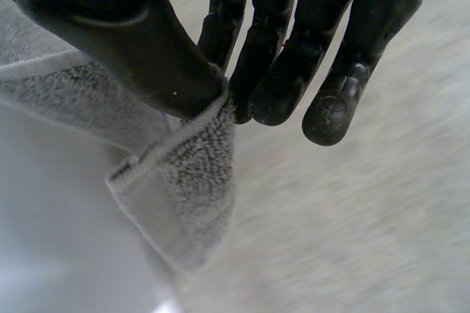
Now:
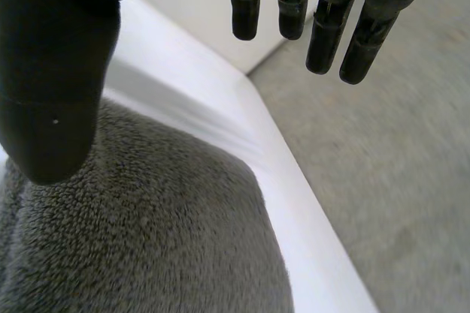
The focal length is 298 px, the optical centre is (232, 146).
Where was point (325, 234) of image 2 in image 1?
[81, 149]
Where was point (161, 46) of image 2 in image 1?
out of view
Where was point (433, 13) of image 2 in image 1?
out of view
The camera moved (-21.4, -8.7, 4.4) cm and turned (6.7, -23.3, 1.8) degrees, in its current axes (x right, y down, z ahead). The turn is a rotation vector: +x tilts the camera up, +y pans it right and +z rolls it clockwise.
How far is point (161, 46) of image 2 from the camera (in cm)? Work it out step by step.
Same point in image 1: out of view, so can't triangulate
Estimated depth ≈ 54.1 cm
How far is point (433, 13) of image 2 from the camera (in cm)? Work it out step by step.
Same point in image 1: out of view, so can't triangulate
Estimated depth ≈ 60.8 cm
